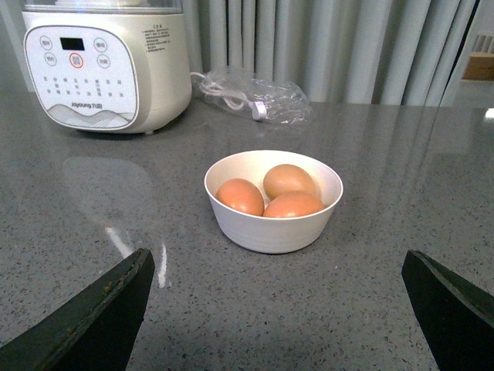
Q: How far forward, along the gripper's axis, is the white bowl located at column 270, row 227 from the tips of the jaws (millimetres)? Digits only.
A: 103
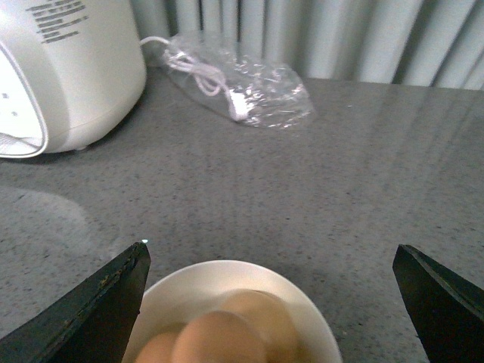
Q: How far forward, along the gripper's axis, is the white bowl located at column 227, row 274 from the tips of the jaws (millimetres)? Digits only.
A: 56
